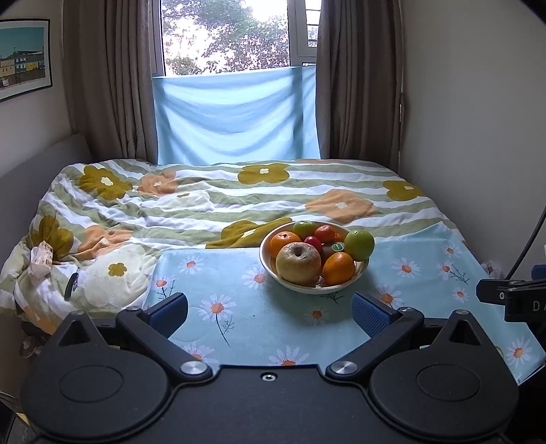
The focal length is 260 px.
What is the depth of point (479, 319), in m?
0.321
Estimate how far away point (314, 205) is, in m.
1.032
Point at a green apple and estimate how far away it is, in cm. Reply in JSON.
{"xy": [359, 244], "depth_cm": 41.2}
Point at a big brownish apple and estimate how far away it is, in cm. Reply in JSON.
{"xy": [298, 264], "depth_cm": 38.8}
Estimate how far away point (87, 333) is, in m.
0.070
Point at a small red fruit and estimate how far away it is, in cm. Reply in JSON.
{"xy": [313, 241], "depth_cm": 45.0}
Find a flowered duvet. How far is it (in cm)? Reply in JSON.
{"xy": [212, 205], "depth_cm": 107.9}
